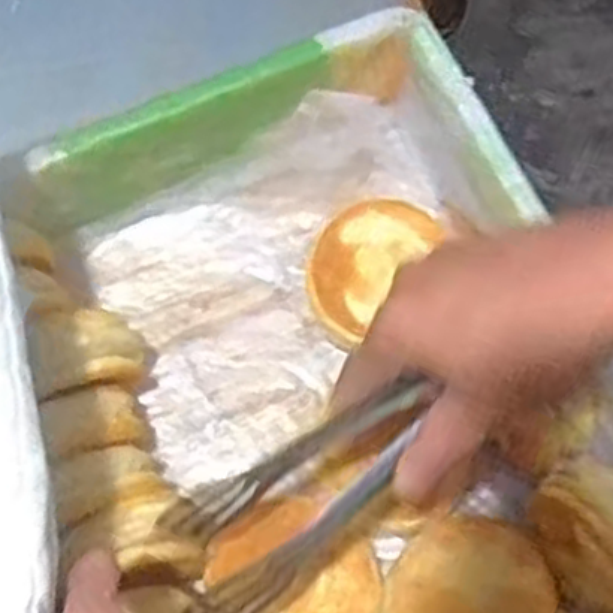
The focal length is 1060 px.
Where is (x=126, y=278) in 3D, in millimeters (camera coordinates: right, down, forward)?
(-123, -19, 723)

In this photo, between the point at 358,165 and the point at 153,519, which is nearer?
the point at 153,519

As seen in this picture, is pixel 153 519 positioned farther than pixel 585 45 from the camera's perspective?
No

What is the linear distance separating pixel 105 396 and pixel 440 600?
8.93 inches

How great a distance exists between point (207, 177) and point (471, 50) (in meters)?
1.12

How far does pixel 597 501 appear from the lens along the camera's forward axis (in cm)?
58.5

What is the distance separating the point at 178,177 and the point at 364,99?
135 mm

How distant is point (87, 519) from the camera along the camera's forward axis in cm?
56.8

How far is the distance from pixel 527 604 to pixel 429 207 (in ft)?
0.88

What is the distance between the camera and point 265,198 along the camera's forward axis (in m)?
0.73

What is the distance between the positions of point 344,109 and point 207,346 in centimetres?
18.3

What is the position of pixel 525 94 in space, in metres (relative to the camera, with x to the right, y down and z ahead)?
(0.355, -0.344, 1.726)

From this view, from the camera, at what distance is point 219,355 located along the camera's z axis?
0.71m

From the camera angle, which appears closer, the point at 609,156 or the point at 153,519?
the point at 153,519

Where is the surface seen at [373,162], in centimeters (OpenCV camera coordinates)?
(4.6, -9.9, 72.8)

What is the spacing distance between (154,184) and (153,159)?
1.36 inches

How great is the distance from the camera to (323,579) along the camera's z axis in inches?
24.61

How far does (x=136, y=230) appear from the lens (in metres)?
0.73

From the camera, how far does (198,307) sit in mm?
724

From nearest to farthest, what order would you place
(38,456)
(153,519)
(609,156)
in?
1. (38,456)
2. (153,519)
3. (609,156)

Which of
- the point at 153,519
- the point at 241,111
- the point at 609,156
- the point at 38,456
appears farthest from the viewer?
the point at 609,156

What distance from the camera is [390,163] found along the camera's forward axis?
0.73 m

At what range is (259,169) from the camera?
2.389 feet
